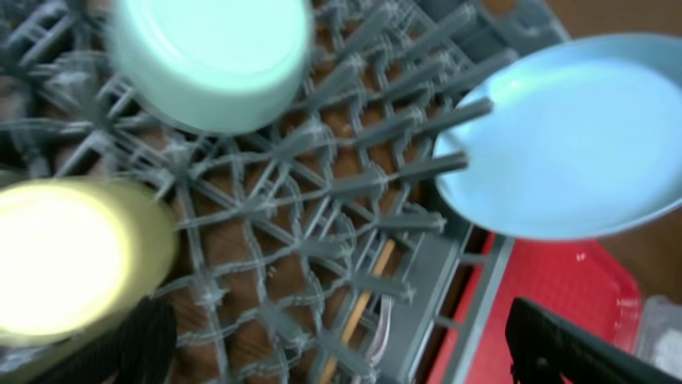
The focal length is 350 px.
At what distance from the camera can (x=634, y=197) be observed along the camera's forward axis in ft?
0.68

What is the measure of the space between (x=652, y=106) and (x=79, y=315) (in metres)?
0.34

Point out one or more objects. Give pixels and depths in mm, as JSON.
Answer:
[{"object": "chopsticks", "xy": [359, 305], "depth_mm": 270}, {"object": "plate", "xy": [577, 139], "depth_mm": 252}, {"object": "pale green bowl", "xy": [213, 53], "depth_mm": 173}, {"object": "yellow cup", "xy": [74, 261], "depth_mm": 122}]

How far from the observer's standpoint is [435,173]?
0.27 metres

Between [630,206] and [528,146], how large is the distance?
0.273 feet

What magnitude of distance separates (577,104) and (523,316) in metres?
0.25

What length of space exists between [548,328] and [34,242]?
160 millimetres

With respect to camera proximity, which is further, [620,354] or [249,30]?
[249,30]

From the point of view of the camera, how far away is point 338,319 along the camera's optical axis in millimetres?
276

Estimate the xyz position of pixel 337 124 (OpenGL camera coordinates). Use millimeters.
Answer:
(-4, 58, -294)

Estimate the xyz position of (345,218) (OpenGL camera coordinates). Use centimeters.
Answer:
(0.3, -2.0, -27.8)

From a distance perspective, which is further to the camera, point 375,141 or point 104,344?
point 375,141

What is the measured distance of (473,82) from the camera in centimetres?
31.6

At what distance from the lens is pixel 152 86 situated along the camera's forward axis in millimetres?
185

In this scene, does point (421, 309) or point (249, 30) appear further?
point (421, 309)

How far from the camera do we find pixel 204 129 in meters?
0.21

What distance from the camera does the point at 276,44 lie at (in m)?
0.19

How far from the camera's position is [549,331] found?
76 mm
